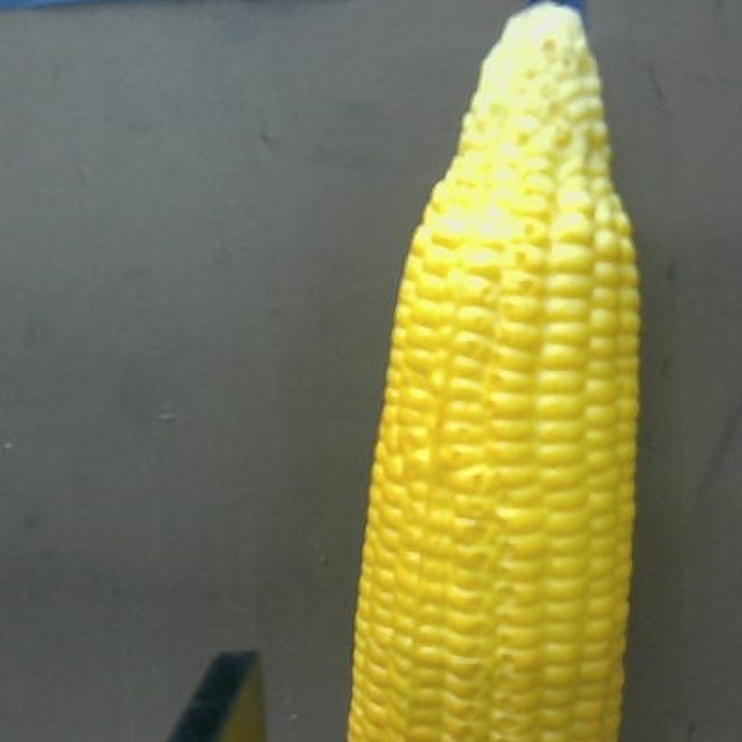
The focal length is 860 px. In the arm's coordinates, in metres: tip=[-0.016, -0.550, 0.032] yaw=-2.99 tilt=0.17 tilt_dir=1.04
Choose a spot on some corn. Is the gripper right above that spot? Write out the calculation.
Corn: pixel (494, 575)
Going straight down, the gripper lands at: (519, 668)
Error right in the picture: about -0.004 m
Error up in the picture: about 0.028 m
Picture right, in the arm's axes = (cos(yaw), sin(yaw)) = (cos(-2.99), sin(-2.99)) = (-0.989, -0.151)
Picture up, in the arm's axes = (-sin(yaw), cos(yaw)) = (0.151, -0.989)
Move = error right * picture right + error up * picture up = -0.004 * (-0.989, -0.151) + 0.028 * (0.151, -0.989) = (0.008, -0.027) m
New position = tip + move = (-0.016, -0.550) + (0.008, -0.027) = (-0.008, -0.577) m
Length of the move = sqrt(0.008^2 + (-0.027)^2) = 0.028 m
Lined up (within 0.02 m)? 0.028 >= 0.02, so no
